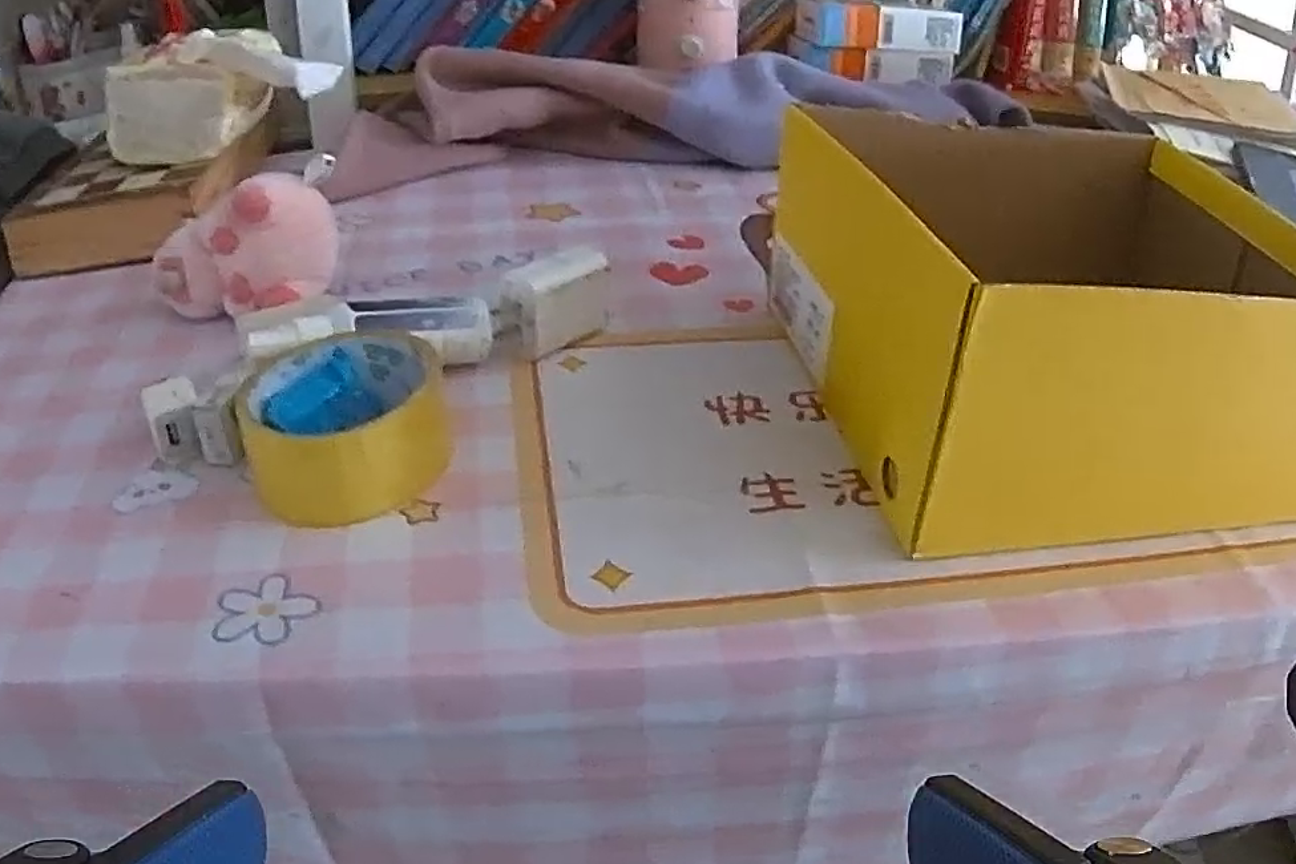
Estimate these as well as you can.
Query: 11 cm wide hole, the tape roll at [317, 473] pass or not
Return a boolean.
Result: true
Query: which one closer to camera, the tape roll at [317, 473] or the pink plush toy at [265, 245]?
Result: tape roll
